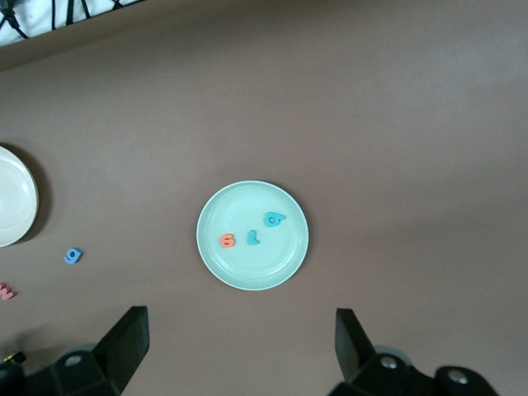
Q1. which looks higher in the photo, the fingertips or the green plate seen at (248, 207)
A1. the green plate seen at (248, 207)

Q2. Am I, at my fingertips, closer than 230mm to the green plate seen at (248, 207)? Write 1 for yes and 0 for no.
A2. 0

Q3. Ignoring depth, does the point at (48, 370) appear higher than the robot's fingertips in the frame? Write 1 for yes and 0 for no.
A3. 0

